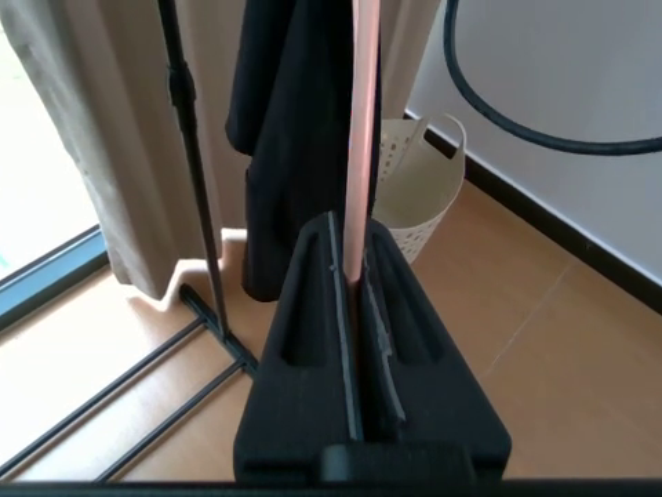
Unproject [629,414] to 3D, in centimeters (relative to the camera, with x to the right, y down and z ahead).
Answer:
(75.9, 42.4, 116.9)

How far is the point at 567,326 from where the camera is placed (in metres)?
1.30

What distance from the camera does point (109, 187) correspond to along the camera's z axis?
816mm

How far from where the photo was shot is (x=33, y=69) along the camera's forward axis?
0.64 m

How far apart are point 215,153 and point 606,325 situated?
117.8cm

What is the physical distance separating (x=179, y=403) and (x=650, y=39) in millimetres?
1360

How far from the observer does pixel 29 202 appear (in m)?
1.22

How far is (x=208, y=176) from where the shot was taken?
1.08m

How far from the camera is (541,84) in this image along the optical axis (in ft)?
4.08

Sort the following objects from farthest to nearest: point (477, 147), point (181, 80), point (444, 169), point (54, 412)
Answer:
point (477, 147)
point (444, 169)
point (54, 412)
point (181, 80)

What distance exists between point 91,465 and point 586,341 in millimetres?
1297

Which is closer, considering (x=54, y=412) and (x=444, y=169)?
(x=54, y=412)

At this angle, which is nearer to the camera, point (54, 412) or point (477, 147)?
point (54, 412)

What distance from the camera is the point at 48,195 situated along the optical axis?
1.26 metres

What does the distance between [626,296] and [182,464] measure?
132.8cm

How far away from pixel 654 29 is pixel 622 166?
1.102ft

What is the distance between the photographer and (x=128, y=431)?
3.279 feet

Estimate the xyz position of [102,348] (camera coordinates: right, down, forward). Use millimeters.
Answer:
(-579, 253, 1106)

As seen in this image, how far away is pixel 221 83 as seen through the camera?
88.4 cm

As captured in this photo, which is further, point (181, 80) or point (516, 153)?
point (516, 153)

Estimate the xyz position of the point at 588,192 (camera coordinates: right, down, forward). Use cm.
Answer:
(73.4, -16.1, 131.3)

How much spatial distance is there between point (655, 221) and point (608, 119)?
0.31 meters

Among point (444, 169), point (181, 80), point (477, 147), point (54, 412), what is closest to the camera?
point (181, 80)
